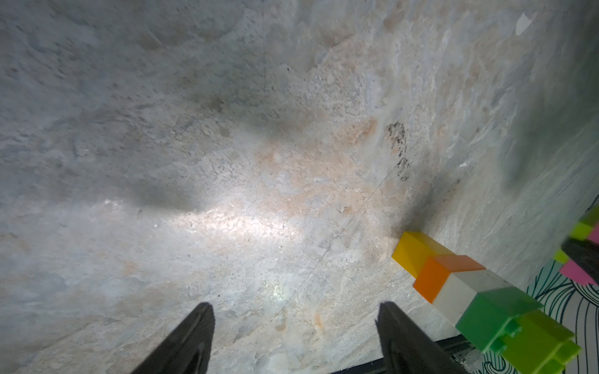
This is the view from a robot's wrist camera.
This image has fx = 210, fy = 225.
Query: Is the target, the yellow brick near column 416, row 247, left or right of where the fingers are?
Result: right
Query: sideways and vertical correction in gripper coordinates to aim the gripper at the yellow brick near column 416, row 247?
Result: right 119 mm and down 51 mm
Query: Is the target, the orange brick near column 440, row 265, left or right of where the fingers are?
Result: right
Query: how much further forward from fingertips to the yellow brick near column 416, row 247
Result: 98 mm
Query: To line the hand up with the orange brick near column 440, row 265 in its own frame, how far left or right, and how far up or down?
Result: right 120 mm and down 42 mm
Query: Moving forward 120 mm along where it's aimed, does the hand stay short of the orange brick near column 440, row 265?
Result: no
